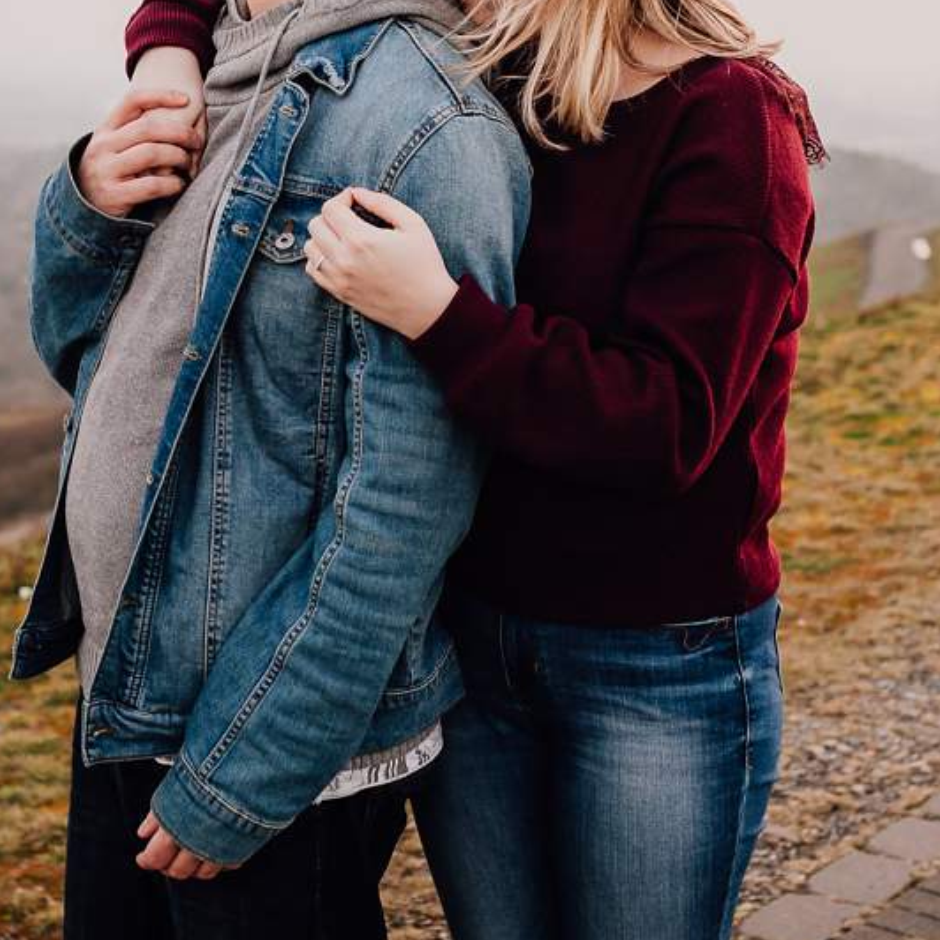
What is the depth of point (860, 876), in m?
4.629
